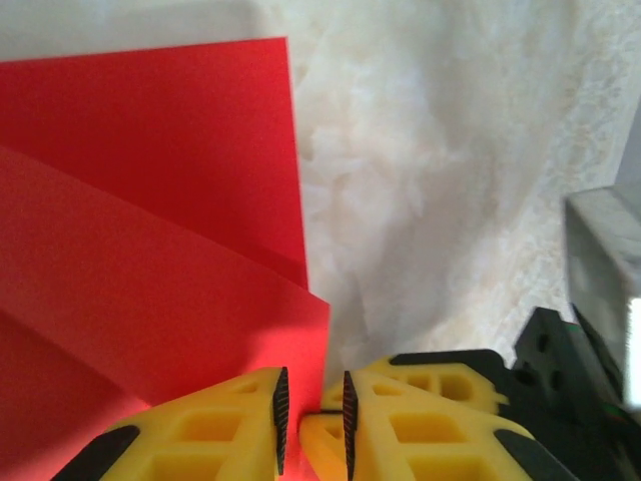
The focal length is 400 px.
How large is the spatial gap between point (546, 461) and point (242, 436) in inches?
1.79

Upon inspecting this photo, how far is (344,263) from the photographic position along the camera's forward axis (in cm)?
13.7

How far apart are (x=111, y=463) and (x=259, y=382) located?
0.104 feet

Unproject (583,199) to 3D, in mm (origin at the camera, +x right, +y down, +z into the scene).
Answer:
(67, -11, 97)

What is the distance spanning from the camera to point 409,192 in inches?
6.09

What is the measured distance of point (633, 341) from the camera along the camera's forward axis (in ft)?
0.290

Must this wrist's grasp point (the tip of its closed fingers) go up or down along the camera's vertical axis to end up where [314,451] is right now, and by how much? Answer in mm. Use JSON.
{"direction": "down", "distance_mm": 33}

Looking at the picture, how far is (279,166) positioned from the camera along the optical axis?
0.101 meters

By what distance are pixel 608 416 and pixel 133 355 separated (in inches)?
5.22

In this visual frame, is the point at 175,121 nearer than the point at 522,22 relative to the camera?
Yes

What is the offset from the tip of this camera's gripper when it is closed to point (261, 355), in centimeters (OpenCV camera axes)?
(-1.5, -0.5, 1.1)

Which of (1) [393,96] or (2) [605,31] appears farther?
(2) [605,31]

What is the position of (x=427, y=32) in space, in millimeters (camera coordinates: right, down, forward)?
(40, -74, 137)

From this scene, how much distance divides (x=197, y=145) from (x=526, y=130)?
8.36 inches

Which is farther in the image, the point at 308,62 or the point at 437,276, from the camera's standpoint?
the point at 437,276

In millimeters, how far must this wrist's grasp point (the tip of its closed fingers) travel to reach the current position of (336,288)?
47

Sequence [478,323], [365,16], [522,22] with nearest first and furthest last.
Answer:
[365,16]
[522,22]
[478,323]

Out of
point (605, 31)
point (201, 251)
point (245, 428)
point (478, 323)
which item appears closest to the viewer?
point (245, 428)

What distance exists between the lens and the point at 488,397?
12.1 cm

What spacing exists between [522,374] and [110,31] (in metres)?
0.148

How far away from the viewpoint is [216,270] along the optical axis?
0.088 meters

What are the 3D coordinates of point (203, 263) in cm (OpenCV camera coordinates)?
(-2.4, 0.4, 8.6)

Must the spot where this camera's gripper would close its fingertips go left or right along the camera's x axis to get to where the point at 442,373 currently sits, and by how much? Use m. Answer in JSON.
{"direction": "right", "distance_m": 0.043}

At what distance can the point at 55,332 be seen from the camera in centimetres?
7.7

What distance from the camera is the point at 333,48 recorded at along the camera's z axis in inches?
4.28

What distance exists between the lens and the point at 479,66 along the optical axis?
170mm

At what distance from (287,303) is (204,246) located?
0.031 metres
